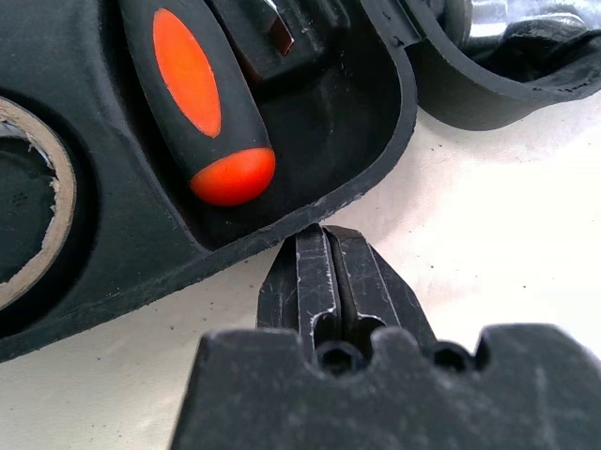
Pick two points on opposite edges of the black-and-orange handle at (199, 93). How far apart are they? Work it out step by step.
True span ~ 2.5 cm
Opposite edges: (153, 114), (242, 75)
Span in the image = sqrt((242 - 153)**2 + (114 - 75)**2) = 97 px
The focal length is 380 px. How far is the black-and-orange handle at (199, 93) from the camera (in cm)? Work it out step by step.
Depth = focal length * true span / span in the image = 380 * 2.5 / 97 = 9.8 cm
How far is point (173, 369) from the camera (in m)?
0.10
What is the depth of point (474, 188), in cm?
12.3
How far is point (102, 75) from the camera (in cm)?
9.6
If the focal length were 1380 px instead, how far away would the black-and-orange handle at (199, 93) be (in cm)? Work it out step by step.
Depth = focal length * true span / span in the image = 1380 * 2.5 / 97 = 35.6 cm
